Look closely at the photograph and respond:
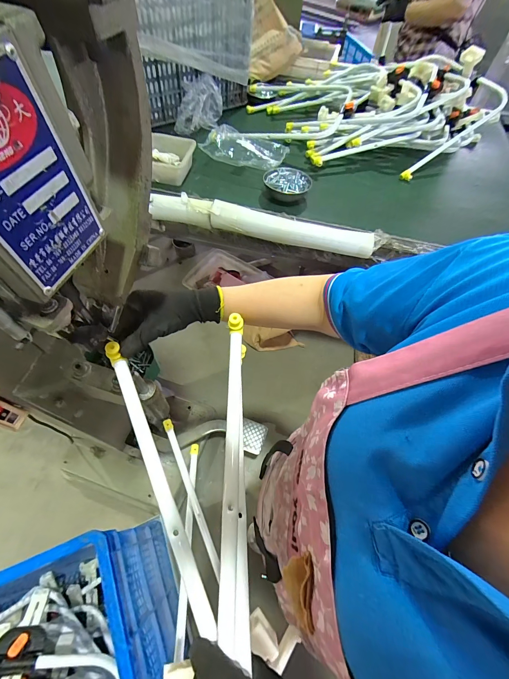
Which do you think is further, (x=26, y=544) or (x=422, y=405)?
(x=26, y=544)

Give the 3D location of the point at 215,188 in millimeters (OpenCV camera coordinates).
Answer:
(-128, -503, 945)

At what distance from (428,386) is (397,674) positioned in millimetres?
154

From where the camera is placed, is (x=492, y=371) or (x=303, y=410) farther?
(x=303, y=410)

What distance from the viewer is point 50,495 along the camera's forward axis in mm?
1190

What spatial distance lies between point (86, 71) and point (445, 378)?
1.068ft

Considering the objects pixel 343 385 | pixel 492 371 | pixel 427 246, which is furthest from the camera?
pixel 427 246

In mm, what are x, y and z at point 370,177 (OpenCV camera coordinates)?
(407, -567, 998)

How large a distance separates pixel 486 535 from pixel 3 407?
0.74 m

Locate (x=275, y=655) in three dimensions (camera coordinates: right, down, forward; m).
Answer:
(0.028, 0.406, 0.364)

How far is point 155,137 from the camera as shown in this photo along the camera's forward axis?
91.6 centimetres

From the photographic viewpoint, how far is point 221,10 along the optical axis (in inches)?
35.25

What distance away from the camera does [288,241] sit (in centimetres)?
86.2

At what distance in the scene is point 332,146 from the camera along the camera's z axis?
3.388 feet

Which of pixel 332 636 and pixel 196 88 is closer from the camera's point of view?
pixel 332 636

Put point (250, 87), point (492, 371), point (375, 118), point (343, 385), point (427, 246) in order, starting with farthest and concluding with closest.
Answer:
1. point (250, 87)
2. point (375, 118)
3. point (427, 246)
4. point (343, 385)
5. point (492, 371)

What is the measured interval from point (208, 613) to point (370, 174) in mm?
1211

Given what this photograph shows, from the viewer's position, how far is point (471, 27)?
4.689 ft

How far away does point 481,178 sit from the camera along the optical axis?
1.03m

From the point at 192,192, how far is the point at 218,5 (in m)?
0.56

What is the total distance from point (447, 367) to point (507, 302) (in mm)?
55

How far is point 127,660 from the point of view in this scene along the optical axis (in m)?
0.53

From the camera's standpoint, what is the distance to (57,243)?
0.19 meters
